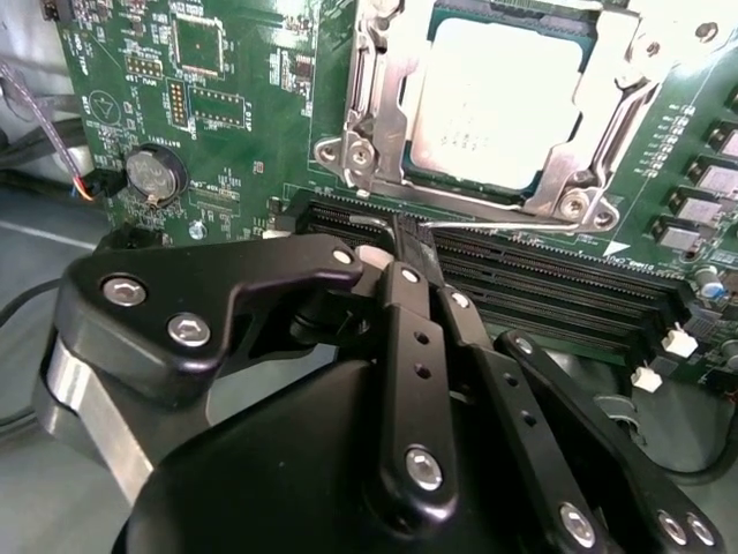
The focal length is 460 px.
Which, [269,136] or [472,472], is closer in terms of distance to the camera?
[472,472]

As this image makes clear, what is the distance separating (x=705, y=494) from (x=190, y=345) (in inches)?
6.84

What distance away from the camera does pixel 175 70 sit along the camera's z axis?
0.492 ft

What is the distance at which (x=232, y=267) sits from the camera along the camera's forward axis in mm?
92

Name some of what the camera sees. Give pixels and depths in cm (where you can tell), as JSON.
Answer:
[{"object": "cpu cover", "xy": [384, 110], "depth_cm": 13.6}, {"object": "thin wire locking lever", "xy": [518, 229]}, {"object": "coin battery", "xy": [156, 173], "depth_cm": 17.0}]

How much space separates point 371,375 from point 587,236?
0.10 metres

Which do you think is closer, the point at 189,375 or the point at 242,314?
the point at 189,375

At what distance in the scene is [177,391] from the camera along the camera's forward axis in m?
0.07

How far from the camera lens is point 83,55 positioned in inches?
6.06

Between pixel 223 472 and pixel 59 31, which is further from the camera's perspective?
pixel 59 31

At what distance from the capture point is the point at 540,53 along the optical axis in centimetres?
11.7

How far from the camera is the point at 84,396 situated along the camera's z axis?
0.236 feet

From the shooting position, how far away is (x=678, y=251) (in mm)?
150

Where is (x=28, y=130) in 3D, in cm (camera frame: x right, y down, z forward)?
(-14.8, -6.2, 19.6)

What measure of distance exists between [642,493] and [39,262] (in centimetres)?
22.1

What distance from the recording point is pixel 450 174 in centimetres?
14.3

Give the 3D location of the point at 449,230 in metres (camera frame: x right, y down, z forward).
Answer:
(0.029, -0.016, 0.162)

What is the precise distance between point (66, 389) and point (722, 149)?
0.16 m
